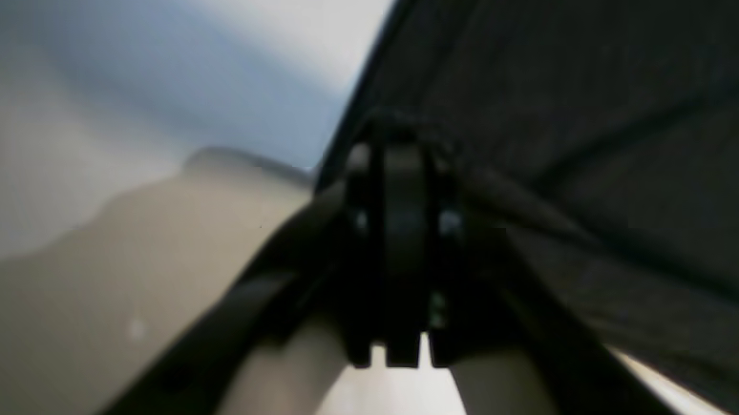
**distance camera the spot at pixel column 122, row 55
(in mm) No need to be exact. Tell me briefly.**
Approximately 167 millimetres.

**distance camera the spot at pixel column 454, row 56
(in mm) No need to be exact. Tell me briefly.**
Approximately 186 millimetres.

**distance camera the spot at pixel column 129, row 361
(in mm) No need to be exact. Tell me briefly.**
Approximately 175 millimetres.

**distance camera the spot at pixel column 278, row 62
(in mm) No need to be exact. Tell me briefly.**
Approximately 177 millimetres.

